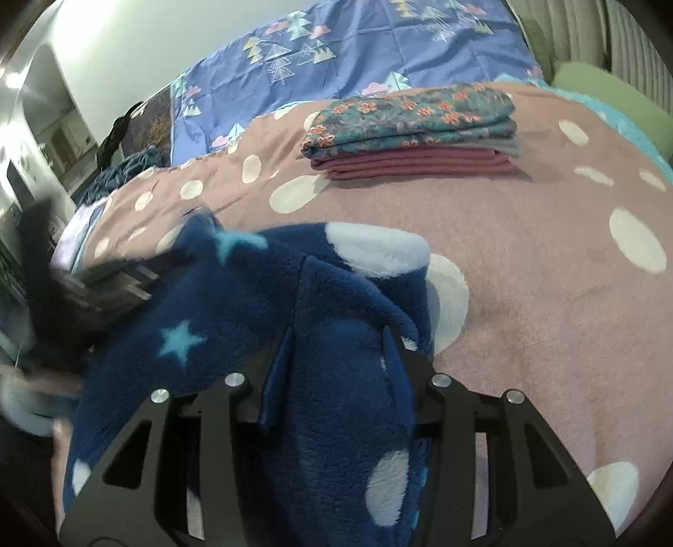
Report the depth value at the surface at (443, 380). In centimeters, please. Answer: 7.5
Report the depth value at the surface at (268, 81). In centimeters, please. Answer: 76.1
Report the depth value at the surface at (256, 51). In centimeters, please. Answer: 70.9
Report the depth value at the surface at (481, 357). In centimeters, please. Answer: 10.9
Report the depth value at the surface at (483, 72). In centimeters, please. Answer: 56.2
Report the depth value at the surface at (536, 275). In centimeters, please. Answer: 12.1
